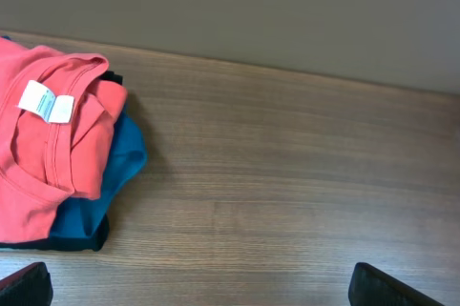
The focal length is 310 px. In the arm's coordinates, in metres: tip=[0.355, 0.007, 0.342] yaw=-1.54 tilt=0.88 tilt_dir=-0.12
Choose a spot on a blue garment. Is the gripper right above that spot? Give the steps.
Blue garment: pixel (80, 214)
Spot straight below the gripper: (154, 295)
Error right in the image ≈ -0.093 m
Error up in the image ≈ 0.083 m
Image right, in the arm's axes = (cos(yaw), sin(yaw)) = (cos(-1.54), sin(-1.54)) = (0.031, -1.000)
Image up, in the arm's axes = (-sin(yaw), cos(yaw)) = (1.000, 0.031)
Move = error right * image right + error up * image up = -0.093 * (0.031, -1.000) + 0.083 * (1.000, 0.031) = (0.080, 0.096) m
New position = tip + move = (0.355, 0.007) + (0.080, 0.096) = (0.435, 0.103) m
Distance to move = sqrt(0.080^2 + 0.096^2) = 0.125 m
Lined up (within 0.02 m)? 0.125 >= 0.02, so no
